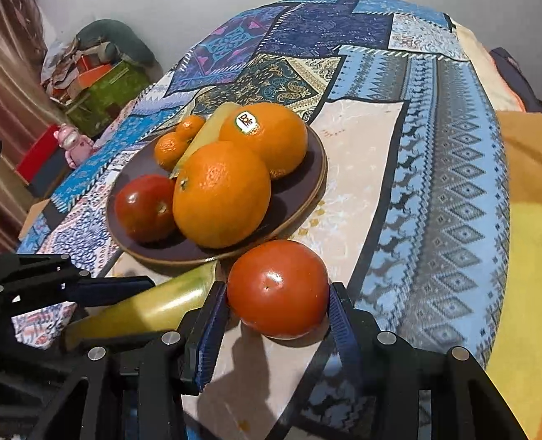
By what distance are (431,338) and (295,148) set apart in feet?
0.472

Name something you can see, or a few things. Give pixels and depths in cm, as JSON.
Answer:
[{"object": "small pink toy", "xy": [74, 141], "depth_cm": 73.7}, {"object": "patchwork cloth", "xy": [429, 168], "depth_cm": 14.4}]

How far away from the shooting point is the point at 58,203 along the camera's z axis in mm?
281

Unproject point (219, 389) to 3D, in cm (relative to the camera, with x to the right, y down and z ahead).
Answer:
(-2.8, 8.8, 11.1)

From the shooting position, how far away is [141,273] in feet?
0.553

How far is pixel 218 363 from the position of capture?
4.80 inches

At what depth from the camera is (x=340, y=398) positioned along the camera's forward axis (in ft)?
0.311

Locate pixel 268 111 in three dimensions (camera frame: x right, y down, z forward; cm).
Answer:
(-0.2, -7.5, 16.8)

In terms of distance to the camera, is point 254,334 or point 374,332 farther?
point 254,334

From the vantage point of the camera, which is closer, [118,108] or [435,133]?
[435,133]

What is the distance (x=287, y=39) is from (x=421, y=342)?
0.434 metres

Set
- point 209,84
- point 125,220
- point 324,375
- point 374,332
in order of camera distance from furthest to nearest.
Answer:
1. point 209,84
2. point 125,220
3. point 324,375
4. point 374,332

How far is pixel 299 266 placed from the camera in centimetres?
10.0

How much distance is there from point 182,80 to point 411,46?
408mm

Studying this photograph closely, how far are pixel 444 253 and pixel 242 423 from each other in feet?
0.451

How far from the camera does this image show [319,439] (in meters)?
0.084

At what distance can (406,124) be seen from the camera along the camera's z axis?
0.569ft

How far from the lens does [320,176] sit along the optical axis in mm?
176
